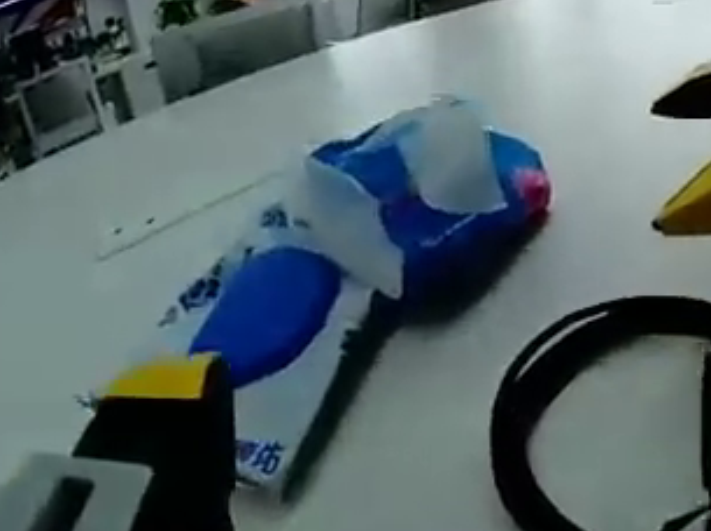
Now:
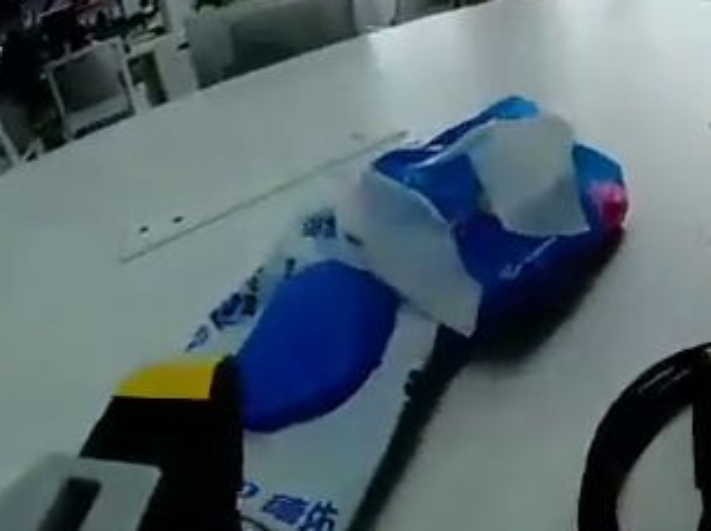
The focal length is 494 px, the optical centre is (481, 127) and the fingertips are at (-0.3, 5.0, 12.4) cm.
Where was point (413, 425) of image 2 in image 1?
[351, 378]
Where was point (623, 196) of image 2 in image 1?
[546, 181]
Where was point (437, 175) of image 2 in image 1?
[368, 161]
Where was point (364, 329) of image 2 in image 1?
[311, 300]
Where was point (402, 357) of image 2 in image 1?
[341, 320]
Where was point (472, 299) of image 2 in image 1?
[396, 264]
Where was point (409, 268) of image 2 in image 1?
[347, 245]
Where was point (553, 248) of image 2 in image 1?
[473, 223]
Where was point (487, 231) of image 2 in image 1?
[414, 209]
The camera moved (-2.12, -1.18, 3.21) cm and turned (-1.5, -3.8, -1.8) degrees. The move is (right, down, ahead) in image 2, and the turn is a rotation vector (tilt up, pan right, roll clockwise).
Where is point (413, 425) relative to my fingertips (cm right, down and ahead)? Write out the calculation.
Match in image 1: (351, 378)
Lens distortion: too large to triangulate
Depth ≈ 17.2 cm
Right of the camera ≈ -2.8 cm
Down from the camera ≈ 12.0 cm
Offset = (right, down, depth) − fingertips = (-2.8, 12.0, 17.2) − (-0.3, 5.0, 12.4) = (-2.5, 7.0, 4.8) cm
Between the fingers? no
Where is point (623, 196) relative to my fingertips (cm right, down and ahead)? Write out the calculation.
Match in image 1: (546, 181)
Lens distortion: too large to triangulate
Depth ≈ 25.7 cm
Right of the camera ≈ 7.7 cm
Down from the camera ≈ 3.7 cm
Offset = (right, down, depth) − fingertips = (7.7, 3.7, 25.7) − (-0.3, 5.0, 12.4) = (8.0, -1.3, 13.3) cm
Between the fingers? no
